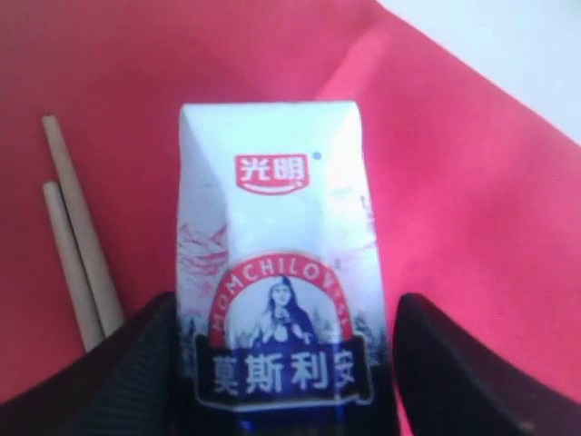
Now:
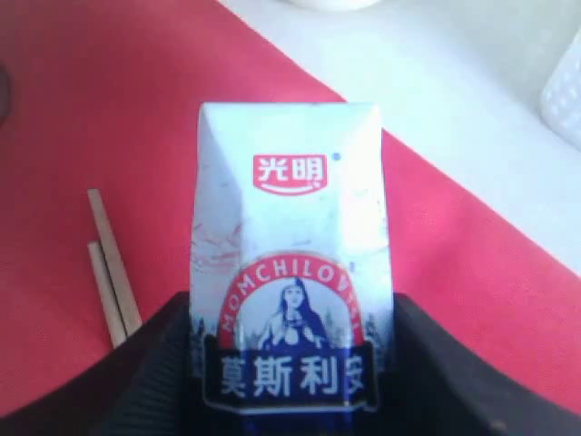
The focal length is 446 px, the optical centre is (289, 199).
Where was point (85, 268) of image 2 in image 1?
[40, 214]
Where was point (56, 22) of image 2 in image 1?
out of view
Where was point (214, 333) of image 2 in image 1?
moved
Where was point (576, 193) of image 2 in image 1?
out of view
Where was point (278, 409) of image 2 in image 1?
moved
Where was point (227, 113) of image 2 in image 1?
moved
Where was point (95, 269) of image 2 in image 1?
[53, 215]
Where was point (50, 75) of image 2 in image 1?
out of view
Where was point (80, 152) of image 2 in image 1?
[32, 67]
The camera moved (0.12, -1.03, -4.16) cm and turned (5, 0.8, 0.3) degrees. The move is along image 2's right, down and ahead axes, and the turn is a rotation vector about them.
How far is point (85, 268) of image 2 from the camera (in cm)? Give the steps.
In image 1: (40, 214)
Lens distortion: small
With the camera's turn undone = (40, 214) rotated by (-5, -0.8, -0.3) degrees = (30, 255)
Parallax in x = 30 - 85 = -55 px
Pixels from centre = 30 - 289 = -259 px
Depth = (focal length * move right - pixels from centre * move ahead) / parallax = (446 * 0.12 - (-259) * (-4.16)) / (-55) = (53.52 - 1077.44) / (-55) = -1023.92 / (-55) = 18.6 cm
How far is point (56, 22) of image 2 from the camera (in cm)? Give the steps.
In image 1: out of view, so can't triangulate
Depth by eye ~ 21.9 cm
